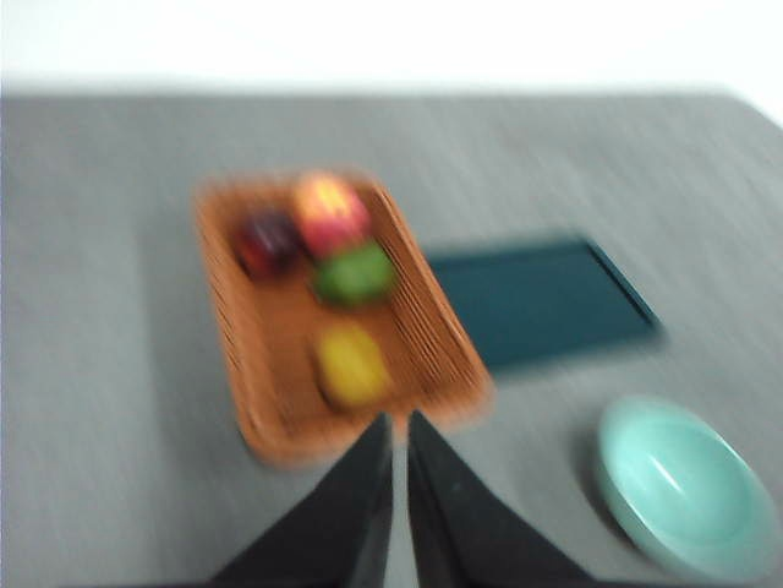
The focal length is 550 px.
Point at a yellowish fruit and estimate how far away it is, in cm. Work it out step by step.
Pixel: (352, 365)
Opposite edges: (336, 326), (365, 407)
Apparent size = sqrt((365 - 336)^2 + (407 - 326)^2) = 86 px
Actual size: about 7.1 cm
Distance from the camera = focal length * actual size / apparent size = 550 * 7.1 / 86 = 45.4 cm
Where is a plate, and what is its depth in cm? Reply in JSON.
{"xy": [538, 300], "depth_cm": 60.6}
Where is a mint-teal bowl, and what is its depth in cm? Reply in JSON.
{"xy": [685, 484], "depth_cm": 46.8}
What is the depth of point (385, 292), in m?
0.53
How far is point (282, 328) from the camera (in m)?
0.51
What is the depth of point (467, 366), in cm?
44.9
